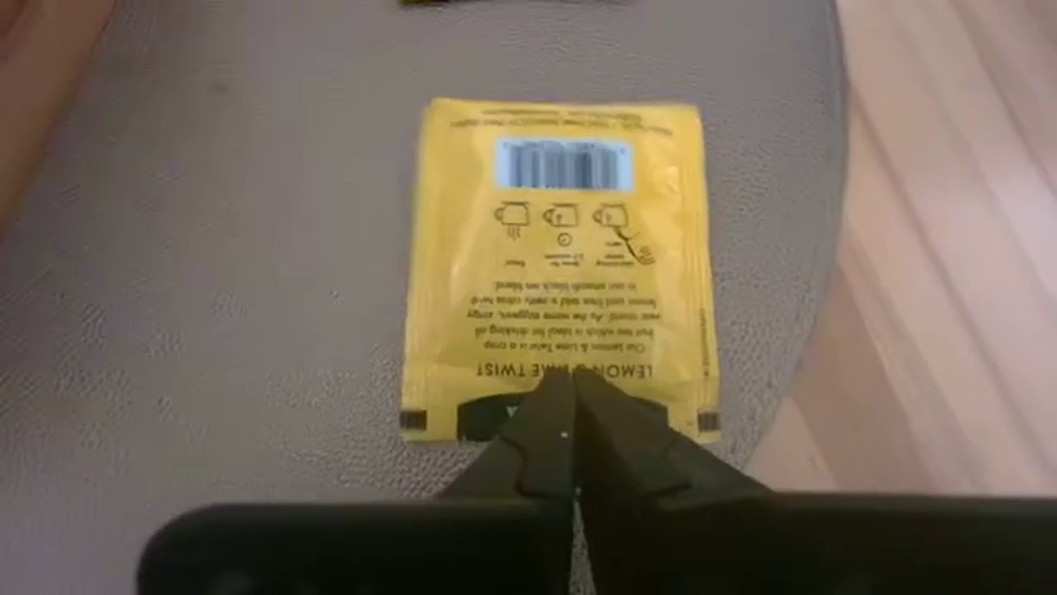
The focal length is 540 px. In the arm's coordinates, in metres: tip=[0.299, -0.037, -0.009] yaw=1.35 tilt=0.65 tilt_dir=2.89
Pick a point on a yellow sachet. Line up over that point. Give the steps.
Yellow sachet: at (564, 271)
Going straight down, the gripper lands at: (574, 392)
Gap right in the image ~ -0.002 m
Gap up in the image ~ 0.024 m
Image right, in the arm's axes = (cos(yaw), sin(yaw)) = (cos(1.35), sin(1.35)) = (0.219, 0.976)
Image up, in the arm's axes = (-sin(yaw), cos(yaw)) = (-0.976, 0.219)
Move = gap right * image right + gap up * image up = -0.002 * (0.219, 0.976) + 0.024 * (-0.976, 0.219) = (-0.024, 0.003) m
Goal = tip + move = (0.299, -0.037) + (-0.024, 0.003) = (0.275, -0.034) m
Length of the move = sqrt((-0.024)**2 + 0.003**2) = 0.024 m
Lined up already (within 0.02 m)? 0.024 >= 0.02, so no
